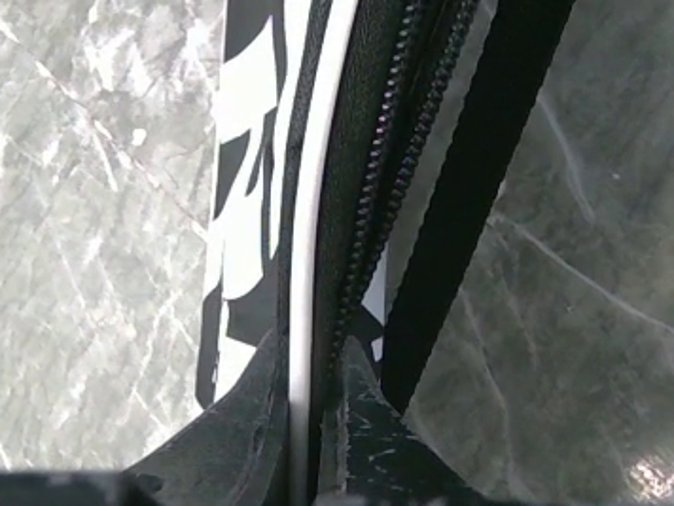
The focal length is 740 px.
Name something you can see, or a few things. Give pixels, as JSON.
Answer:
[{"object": "zipper", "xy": [440, 31]}]

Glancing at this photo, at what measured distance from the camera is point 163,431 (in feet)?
0.945

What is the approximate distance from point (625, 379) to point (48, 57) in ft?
0.843

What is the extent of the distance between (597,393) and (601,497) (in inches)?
1.32

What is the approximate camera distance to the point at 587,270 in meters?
0.238

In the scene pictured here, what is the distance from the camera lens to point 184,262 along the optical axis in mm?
287

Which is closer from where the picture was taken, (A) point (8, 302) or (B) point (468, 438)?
(B) point (468, 438)

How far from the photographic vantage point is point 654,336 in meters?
0.231

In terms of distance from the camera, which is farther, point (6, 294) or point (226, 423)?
point (6, 294)

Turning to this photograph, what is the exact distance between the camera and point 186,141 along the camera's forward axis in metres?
0.289

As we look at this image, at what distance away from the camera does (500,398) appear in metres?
0.246

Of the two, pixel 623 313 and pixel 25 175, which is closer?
pixel 623 313

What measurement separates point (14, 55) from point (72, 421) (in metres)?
0.156

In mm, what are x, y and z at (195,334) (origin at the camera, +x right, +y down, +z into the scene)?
(-54, 31, 285)

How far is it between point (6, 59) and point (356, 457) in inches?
11.58

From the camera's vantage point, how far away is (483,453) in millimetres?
247

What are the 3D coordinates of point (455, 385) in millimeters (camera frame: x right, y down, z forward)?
(40, 45, 251)

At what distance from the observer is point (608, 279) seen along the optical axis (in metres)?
0.236
